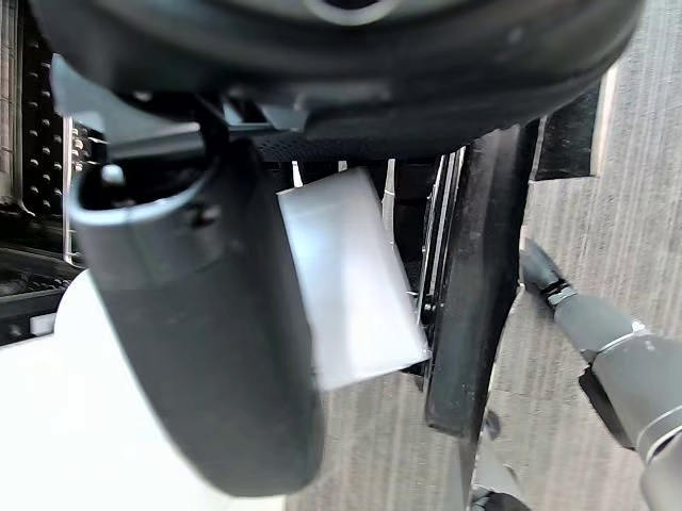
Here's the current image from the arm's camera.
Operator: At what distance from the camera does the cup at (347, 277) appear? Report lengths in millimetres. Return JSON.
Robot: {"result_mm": 107}
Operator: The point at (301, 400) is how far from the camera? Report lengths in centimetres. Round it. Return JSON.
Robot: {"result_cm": 7}
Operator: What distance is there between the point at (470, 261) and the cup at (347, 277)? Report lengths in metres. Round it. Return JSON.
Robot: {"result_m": 0.05}
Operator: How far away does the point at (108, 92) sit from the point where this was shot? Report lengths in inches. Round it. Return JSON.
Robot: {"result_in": 2}
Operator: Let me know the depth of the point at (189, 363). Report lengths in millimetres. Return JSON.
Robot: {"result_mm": 55}
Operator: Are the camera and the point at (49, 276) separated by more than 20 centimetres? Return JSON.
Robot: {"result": true}
